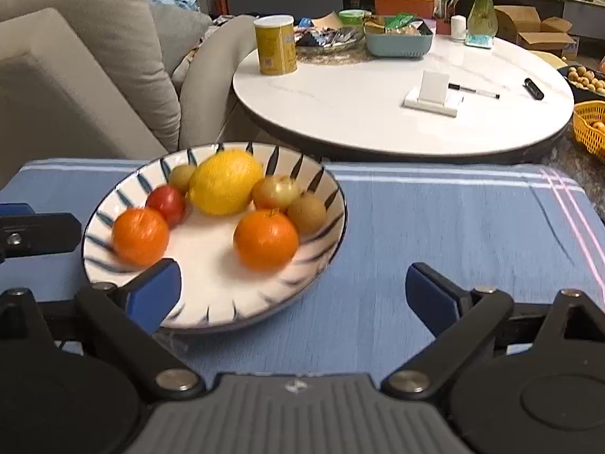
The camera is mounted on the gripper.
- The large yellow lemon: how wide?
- 4.6 cm.
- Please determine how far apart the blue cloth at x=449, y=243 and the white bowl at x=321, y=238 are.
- 9.1 cm.
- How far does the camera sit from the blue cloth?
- 25.8 cm.
